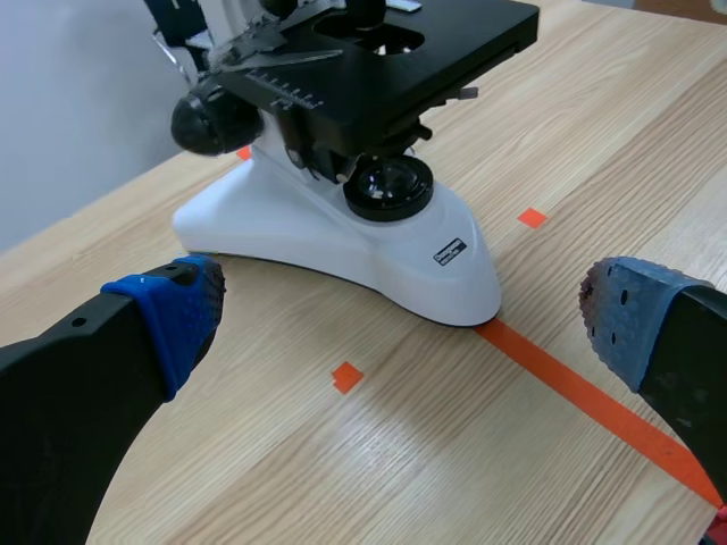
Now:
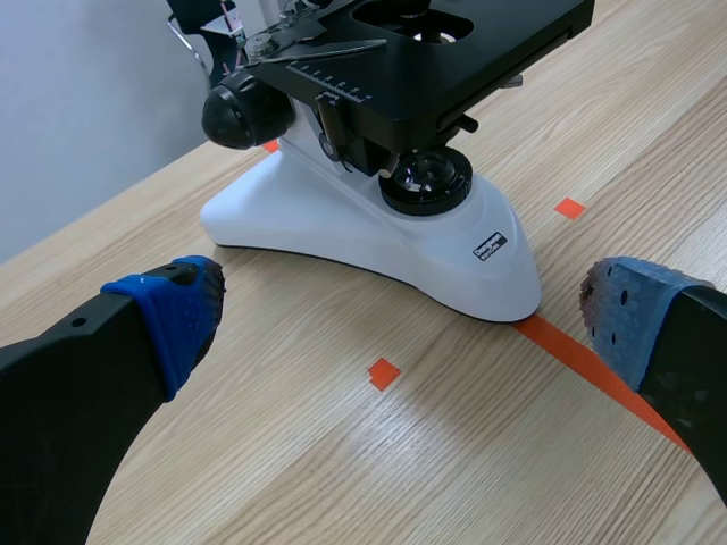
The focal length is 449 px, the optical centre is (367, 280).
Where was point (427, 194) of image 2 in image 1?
[389, 200]
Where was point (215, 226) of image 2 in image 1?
[187, 233]
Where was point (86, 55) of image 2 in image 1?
[70, 65]
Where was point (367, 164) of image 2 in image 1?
[333, 171]
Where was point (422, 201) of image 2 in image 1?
[383, 207]
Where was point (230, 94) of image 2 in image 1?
[198, 103]
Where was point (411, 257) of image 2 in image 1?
[374, 262]
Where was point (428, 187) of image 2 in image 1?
[390, 194]
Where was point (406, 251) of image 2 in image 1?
[369, 256]
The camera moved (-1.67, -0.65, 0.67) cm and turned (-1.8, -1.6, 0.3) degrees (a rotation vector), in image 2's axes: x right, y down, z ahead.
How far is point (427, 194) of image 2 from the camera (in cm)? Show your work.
Match in image 1: (389, 200)
Lens distortion: small
Without the rotation = (389, 200) rotated by (1.8, 1.6, -0.3) degrees = (401, 185)
Shift in x = 401 - 427 = -26 px
Pixels from centre = 401 - 367 = 34 px
Depth = (focal length × move right - pixels from centre × move ahead) / shift = (449 × (-1.67) - 34 × 0.67) / (-26) = (-749.83 - 22.78) / (-26) = -772.61 / (-26) = 29.7 cm
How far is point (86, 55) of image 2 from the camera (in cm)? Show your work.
Match in image 1: (70, 65)
Lens distortion: small
Without the rotation = (70, 65) rotated by (1.8, 1.6, -0.3) degrees = (82, 53)
Shift in x = 82 - 86 = -4 px, too small to triangulate
Estimated depth ≈ 106.5 cm
